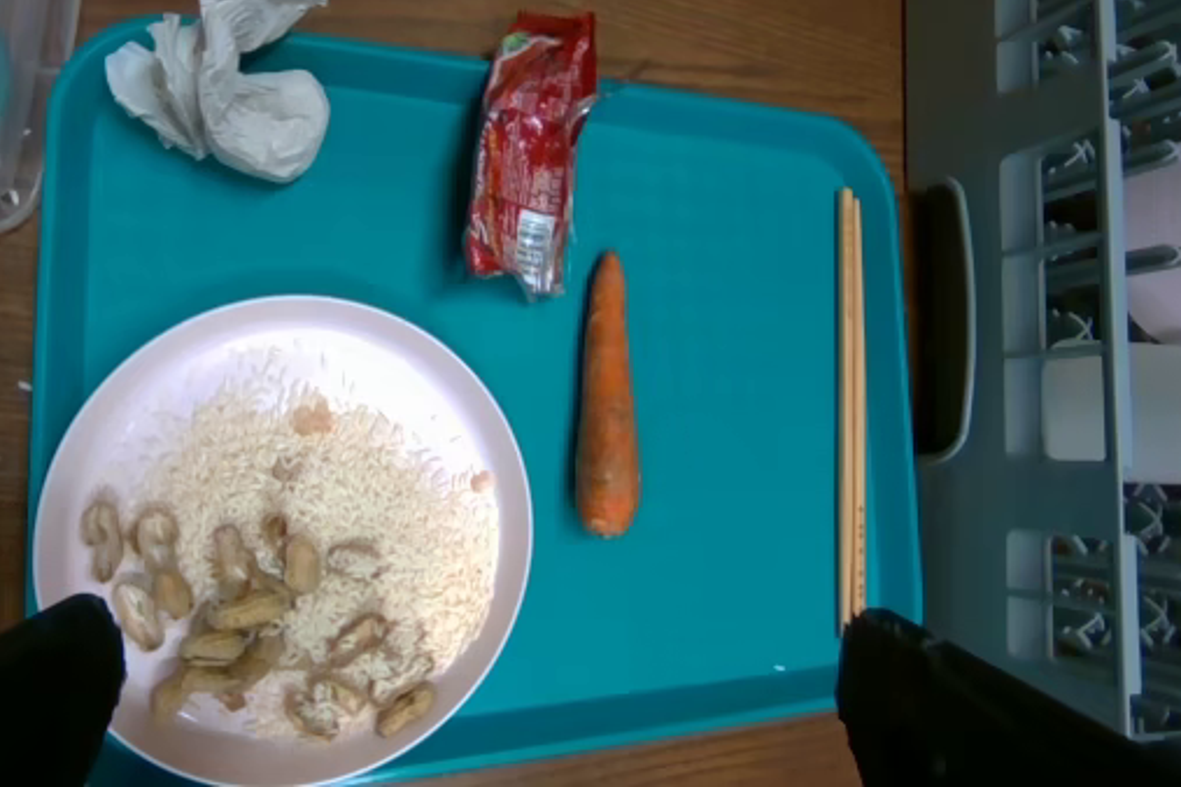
Please estimate the real-world length of the red crinkled snack wrapper, taking its longest visible dimension.
=> about 116 mm
Tell me the distance from the viewpoint to the red crinkled snack wrapper.
=> about 336 mm
